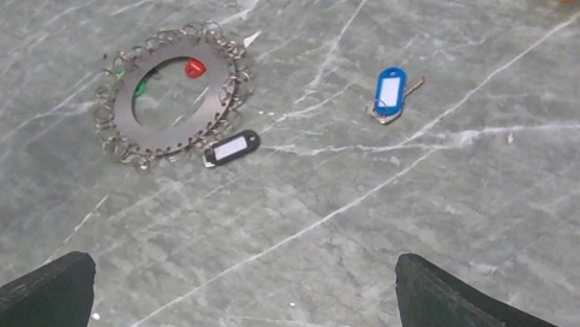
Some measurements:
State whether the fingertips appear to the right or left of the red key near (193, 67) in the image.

right

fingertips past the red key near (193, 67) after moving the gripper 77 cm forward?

yes

